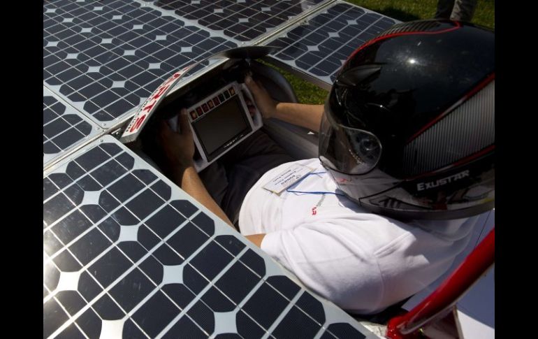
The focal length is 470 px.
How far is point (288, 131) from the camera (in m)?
1.104
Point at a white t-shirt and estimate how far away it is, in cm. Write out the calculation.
Position in the image: (348, 242)
Opposite edges: (241, 209), (444, 270)
Size in pixels = sqrt((444 - 241)^2 + (270 - 209)^2) = 212 px
Real size: about 28.6 cm
Depth = focal length * real size / size in pixels = 470 * 28.6 / 212 = 63.4 cm
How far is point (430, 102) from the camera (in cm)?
56.9
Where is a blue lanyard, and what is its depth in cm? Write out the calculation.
Position in the image: (311, 192)
Opposite edges: (290, 186), (344, 196)
Size in pixels = sqrt((344 - 290)^2 + (196 - 186)^2) = 55 px
Real size: about 9.8 cm
Depth = focal length * real size / size in pixels = 470 * 9.8 / 55 = 83.7 cm
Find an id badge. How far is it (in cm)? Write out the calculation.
Position in the image: (287, 178)
Opposite edges: (267, 189), (309, 167)
Size in pixels = sqrt((309 - 267)^2 + (189 - 167)^2) = 47 px
Real size: about 8.9 cm
Depth = focal length * real size / size in pixels = 470 * 8.9 / 47 = 89.0 cm
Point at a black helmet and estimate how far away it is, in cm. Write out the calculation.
Position in the image: (416, 122)
Opposite edges: (395, 216), (438, 20)
Size in pixels = sqrt((438 - 395)^2 + (216 - 20)^2) = 201 px
Real size: about 25.6 cm
Depth = focal length * real size / size in pixels = 470 * 25.6 / 201 = 59.9 cm
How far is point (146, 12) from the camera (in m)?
1.115
